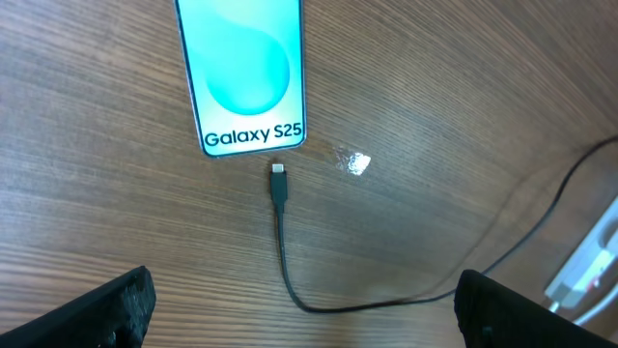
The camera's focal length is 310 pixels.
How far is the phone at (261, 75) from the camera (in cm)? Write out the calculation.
Actual size ≈ 7.0 cm
Endpoints: (187, 79), (303, 74)
Size in pixels = sqrt((303 - 187)^2 + (79 - 74)^2) = 116 px
Distance = focal length * actual size / size in pixels = 310 * 7.0 / 116 = 18.7 cm
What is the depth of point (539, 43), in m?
0.26
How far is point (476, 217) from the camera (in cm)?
32.9
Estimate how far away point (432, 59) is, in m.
0.23
